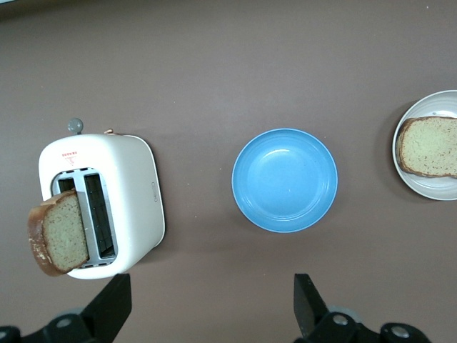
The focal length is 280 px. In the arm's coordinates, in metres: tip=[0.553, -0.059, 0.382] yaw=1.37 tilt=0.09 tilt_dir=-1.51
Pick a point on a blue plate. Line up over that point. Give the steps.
Blue plate: at (284, 176)
Spot straight below the gripper: (242, 184)
Offset right in the image ≈ 0.080 m
Offset up in the image ≈ 0.012 m
Image right, in the arm's axes = (cos(yaw), sin(yaw)) = (cos(1.37), sin(1.37)) = (0.199, 0.980)
Image up, in the arm's axes = (-sin(yaw), cos(yaw)) = (-0.980, 0.199)
Move = offset right * image right + offset up * image up = 0.080 * (0.199, 0.980) + 0.012 * (-0.980, 0.199) = (0.004, 0.081) m
Goal = tip + move = (0.553, -0.059) + (0.004, 0.081) = (0.557, 0.022) m
Length of the move = sqrt(0.004^2 + 0.081^2) = 0.081 m
Lined up already (within 0.02 m)? 0.081 >= 0.02, so no
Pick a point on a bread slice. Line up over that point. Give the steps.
Bread slice: at (56, 226)
Spot straight below the gripper: (242, 184)
Offset right in the image ≈ -0.238 m
Offset up in the image ≈ -0.024 m
Image right, in the arm's axes = (cos(yaw), sin(yaw)) = (cos(1.37), sin(1.37)) = (0.199, 0.980)
Image up, in the arm's axes = (-sin(yaw), cos(yaw)) = (-0.980, 0.199)
Move = offset right * image right + offset up * image up = -0.238 * (0.199, 0.980) + (-0.024) * (-0.980, 0.199) = (-0.024, -0.238) m
Goal = tip + move = (0.553, -0.059) + (-0.024, -0.238) = (0.529, -0.297) m
Length of the move = sqrt((-0.024)^2 + (-0.238)^2) = 0.239 m
Lined up already (within 0.02 m)? 0.239 >= 0.02, so no
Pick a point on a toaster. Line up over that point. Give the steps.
Toaster: at (110, 169)
Spot straight below the gripper: (242, 184)
Offset right in the image ≈ -0.186 m
Offset up in the image ≈ 0.046 m
Image right, in the arm's axes = (cos(yaw), sin(yaw)) = (cos(1.37), sin(1.37)) = (0.199, 0.980)
Image up, in the arm's axes = (-sin(yaw), cos(yaw)) = (-0.980, 0.199)
Move = offset right * image right + offset up * image up = -0.186 * (0.199, 0.980) + 0.046 * (-0.980, 0.199) = (-0.082, -0.173) m
Goal = tip + move = (0.553, -0.059) + (-0.082, -0.173) = (0.471, -0.232) m
Length of the move = sqrt((-0.082)^2 + (-0.173)^2) = 0.191 m
Lined up already (within 0.02 m)? 0.191 >= 0.02, so no
